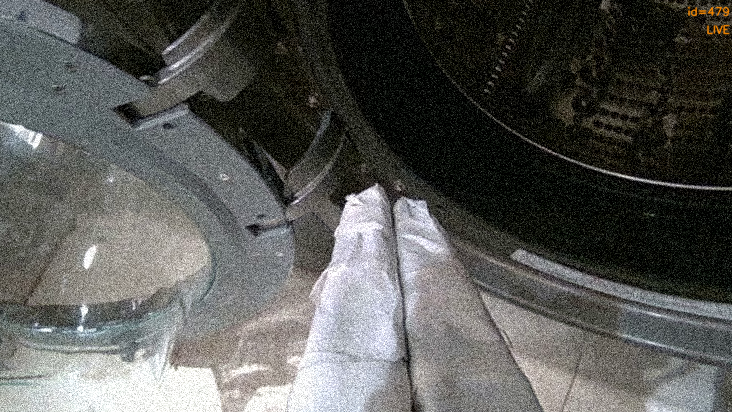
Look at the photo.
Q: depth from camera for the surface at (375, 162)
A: 45.8 cm from the camera.
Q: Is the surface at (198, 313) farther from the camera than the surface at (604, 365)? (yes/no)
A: no
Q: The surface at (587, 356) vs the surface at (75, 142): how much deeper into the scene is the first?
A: Roughly 41.0 cm.
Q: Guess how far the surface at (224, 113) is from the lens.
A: That's 35.7 cm.
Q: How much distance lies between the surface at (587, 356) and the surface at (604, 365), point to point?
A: It's about 2.4 cm.
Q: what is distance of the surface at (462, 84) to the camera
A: The depth is 50.5 cm.
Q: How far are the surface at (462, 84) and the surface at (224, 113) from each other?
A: approx 23.9 cm
